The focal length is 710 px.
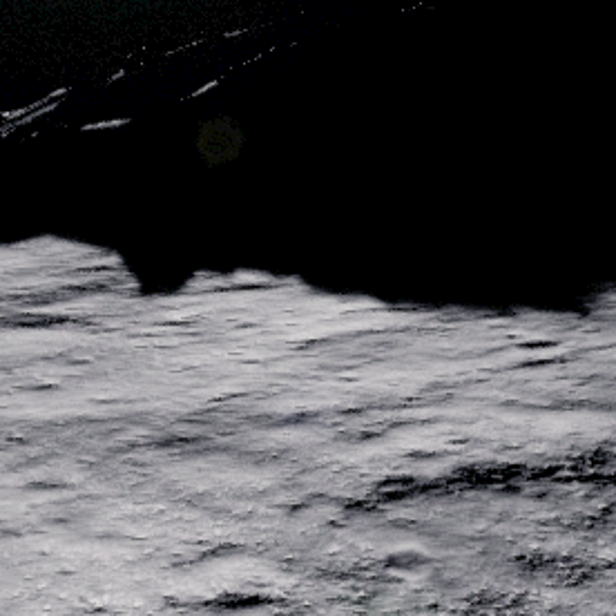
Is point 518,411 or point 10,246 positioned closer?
point 518,411

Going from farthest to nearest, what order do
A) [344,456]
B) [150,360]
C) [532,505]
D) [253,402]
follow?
1. [150,360]
2. [253,402]
3. [344,456]
4. [532,505]

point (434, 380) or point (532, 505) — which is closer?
point (532, 505)

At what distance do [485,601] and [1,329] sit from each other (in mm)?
14947

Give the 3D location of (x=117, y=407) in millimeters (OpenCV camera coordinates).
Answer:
(-3663, 1863, 13432)

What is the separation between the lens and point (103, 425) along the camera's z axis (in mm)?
12738

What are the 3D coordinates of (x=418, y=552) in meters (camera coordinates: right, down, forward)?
(1.29, 2.93, 9.00)

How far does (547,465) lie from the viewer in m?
10.7

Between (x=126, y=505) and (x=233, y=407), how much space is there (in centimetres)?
340

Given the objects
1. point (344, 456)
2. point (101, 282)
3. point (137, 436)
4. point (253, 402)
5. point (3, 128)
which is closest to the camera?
point (344, 456)

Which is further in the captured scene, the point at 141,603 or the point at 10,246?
the point at 10,246

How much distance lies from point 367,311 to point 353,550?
988 cm

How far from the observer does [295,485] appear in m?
10.6

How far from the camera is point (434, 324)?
55.9 ft

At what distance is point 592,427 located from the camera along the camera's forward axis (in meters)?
11.8

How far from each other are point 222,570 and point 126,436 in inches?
165

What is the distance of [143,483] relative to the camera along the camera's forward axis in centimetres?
1082

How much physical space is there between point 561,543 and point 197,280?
53.2 ft

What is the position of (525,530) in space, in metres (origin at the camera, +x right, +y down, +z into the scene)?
(2.65, 2.73, 9.32)

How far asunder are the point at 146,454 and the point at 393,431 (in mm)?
4073

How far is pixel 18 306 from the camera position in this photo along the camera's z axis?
21084mm

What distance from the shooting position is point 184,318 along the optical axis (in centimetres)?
1932
